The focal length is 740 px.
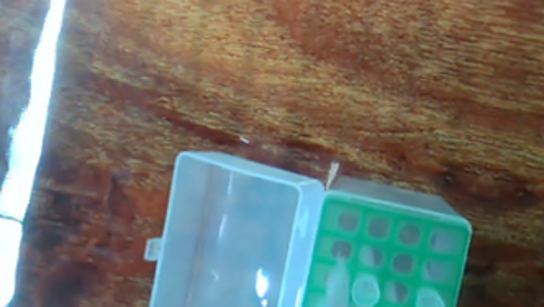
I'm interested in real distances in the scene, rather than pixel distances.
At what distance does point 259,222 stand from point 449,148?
14.9 cm

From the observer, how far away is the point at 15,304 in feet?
1.914

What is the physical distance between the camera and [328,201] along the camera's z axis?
1.345ft

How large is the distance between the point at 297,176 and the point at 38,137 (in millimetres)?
196

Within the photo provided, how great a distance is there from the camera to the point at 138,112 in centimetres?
56.0

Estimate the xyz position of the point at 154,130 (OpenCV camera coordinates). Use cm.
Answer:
(-8.6, -1.7, 55.9)

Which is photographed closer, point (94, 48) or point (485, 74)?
point (485, 74)

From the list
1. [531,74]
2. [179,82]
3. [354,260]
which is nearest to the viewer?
[354,260]

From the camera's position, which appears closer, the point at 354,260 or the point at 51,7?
the point at 354,260

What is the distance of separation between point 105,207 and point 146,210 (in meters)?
0.031

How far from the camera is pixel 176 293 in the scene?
49.9 cm

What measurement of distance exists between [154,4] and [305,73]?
0.400ft

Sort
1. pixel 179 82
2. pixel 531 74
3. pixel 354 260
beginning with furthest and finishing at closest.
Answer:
1. pixel 179 82
2. pixel 531 74
3. pixel 354 260

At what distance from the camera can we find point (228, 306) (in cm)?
55.4

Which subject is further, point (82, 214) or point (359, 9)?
point (82, 214)

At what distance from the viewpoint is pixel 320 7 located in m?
0.535

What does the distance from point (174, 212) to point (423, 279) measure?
0.178 meters

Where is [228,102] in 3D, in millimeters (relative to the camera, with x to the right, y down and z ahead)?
(-32, -38, 550)

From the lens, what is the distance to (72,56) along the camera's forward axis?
0.563 m

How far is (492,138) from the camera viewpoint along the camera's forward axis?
525mm

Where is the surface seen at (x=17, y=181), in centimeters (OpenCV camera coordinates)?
(-18.9, 2.0, 57.6)

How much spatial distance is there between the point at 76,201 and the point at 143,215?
51 millimetres

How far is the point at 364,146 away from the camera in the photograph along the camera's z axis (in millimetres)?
538
